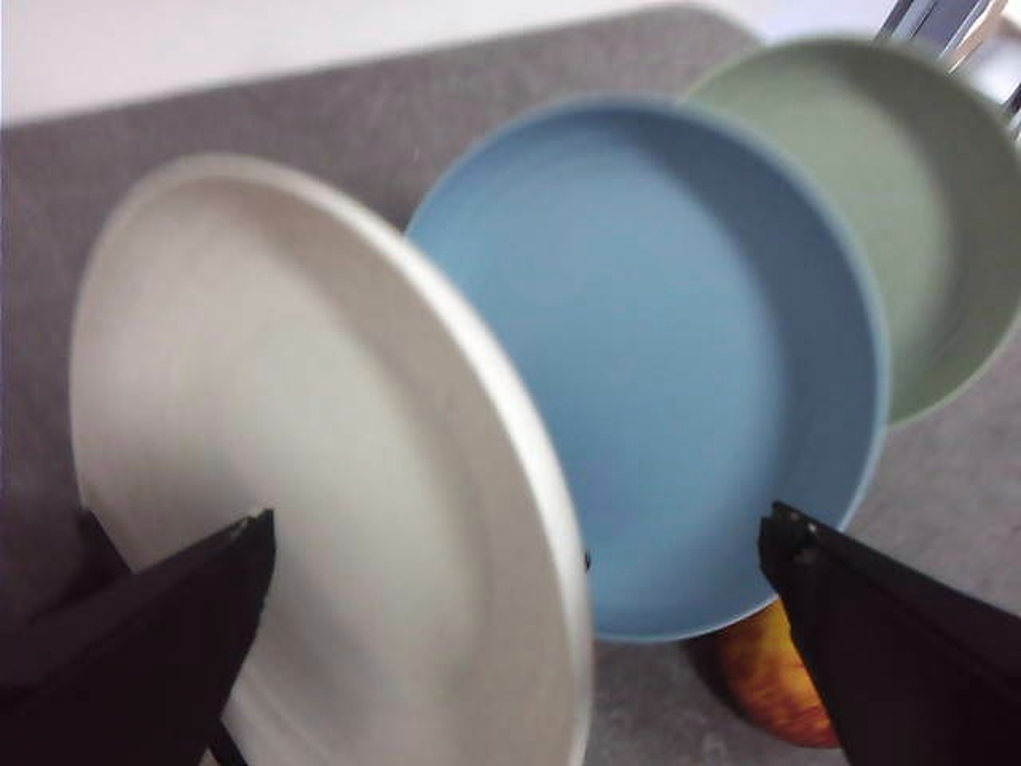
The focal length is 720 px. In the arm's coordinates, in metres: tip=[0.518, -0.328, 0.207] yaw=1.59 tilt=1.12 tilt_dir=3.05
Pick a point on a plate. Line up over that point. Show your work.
Plate: at (319, 463)
Where the gripper would land: (458, 681)
Gap right in the image ≈ -0.046 m
Gap up in the image ≈ 0.058 m
Image right, in the arm's axes = (cos(yaw), sin(yaw)) = (cos(1.59), sin(1.59)) = (-0.019, 1.000)
Image up, in the arm's axes = (-sin(yaw), cos(yaw)) = (-1.000, -0.019)
Move = gap right × image right + gap up × image up = -0.046 × (-0.019, 1.000) + 0.058 × (-1.000, -0.019) = (-0.057, -0.047) m
Goal = tip + move = (0.518, -0.328) + (-0.057, -0.047) = (0.461, -0.375) m
Length of the move = √((-0.057)² + (-0.047)²) = 0.074 m
Already lined up (within 0.02 m)? 0.074 ≥ 0.02, so no
